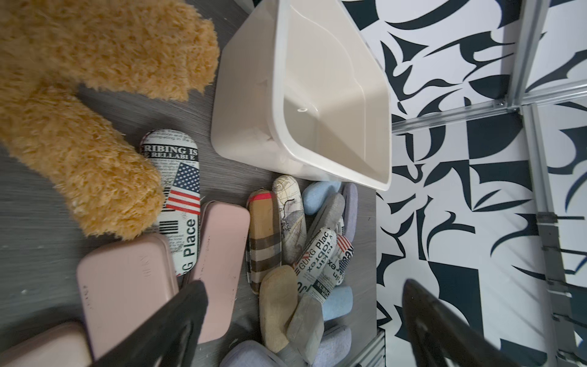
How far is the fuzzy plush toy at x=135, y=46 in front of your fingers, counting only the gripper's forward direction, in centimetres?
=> 10.5
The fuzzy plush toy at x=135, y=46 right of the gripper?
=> No.
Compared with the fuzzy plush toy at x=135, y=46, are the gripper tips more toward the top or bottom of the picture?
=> Bottom.
